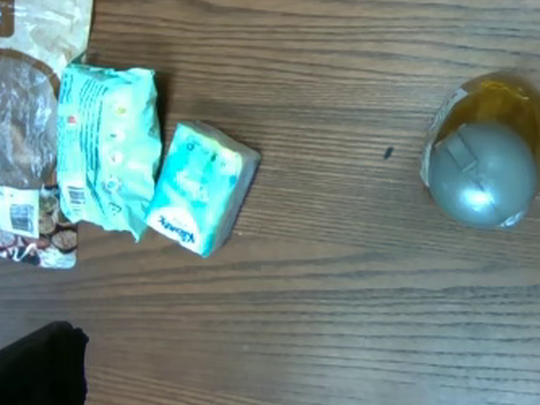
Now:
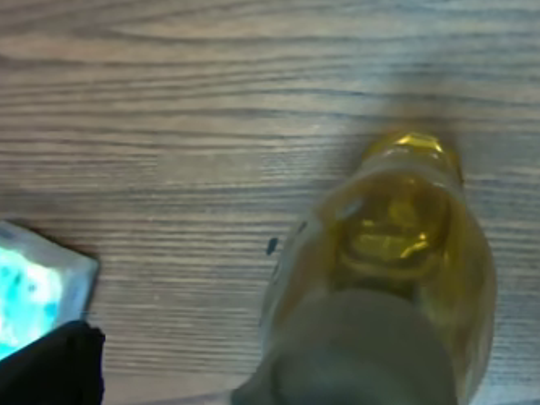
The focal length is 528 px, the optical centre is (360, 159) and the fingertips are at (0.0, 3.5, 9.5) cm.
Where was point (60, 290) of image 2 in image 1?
[241, 168]
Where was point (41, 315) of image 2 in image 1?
[227, 183]
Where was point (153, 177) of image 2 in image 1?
[307, 97]
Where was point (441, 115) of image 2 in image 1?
[523, 67]
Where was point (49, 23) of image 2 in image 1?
out of view
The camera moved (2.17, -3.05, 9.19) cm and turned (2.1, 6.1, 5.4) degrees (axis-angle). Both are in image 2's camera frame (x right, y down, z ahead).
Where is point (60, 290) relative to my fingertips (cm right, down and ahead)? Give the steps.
Same point in image 1: (241, 168)
Lens distortion: small
With the camera's turn undone = (241, 168) rotated by (-2.1, -6.1, -5.4) degrees = (182, 202)
Disparity in x = 182 - 60 = 122 px
Pixels from centre = 182 - 360 = -178 px
Depth = (focal length · move right - pixels from centre · move ahead) / disparity = (528 · 2.17 - (-178) · 9.19) / 122 = (1145.76 - (-1635.82)) / 122 = 2781.58 / 122 = 22.8 cm
Right of the camera = (x - centre x) · depth / focal length = (60 - 360) · 22.8 / 528 = -13.0 cm
Down from the camera = (y - centre y) · depth / focal length = (290 - 159) · 22.8 / 528 = 5.7 cm
From the fingertips = (right, down, depth) - fingertips = (-13.0, 5.7, 22.8) - (0.0, 3.5, 9.5) = (-13.0, 2.2, 13.3) cm
Would closing now pinch that exact spot? no
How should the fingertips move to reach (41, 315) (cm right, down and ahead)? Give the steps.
Same point in image 1: (227, 183)
Lens distortion: small
With the camera's turn undone = (227, 183) rotated by (-2.1, -6.1, -5.4) degrees = (169, 219)
Disparity in x = 169 - 41 = 128 px
Pixels from centre = 169 - 360 = -191 px
Depth = (focal length · move right - pixels from centre · move ahead) / disparity = (528 · 2.17 - (-191) · 9.19) / 128 = (1145.76 - (-1755.29)) / 128 = 2901.05 / 128 = 22.7 cm
Right of the camera ≈ -13.9 cm
Down from the camera ≈ 6.8 cm
From the fingertips = (right, down, depth) - fingertips = (-13.9, 6.8, 22.7) - (0.0, 3.5, 9.5) = (-13.9, 3.3, 13.2) cm
Would closing now pinch that exact spot? no
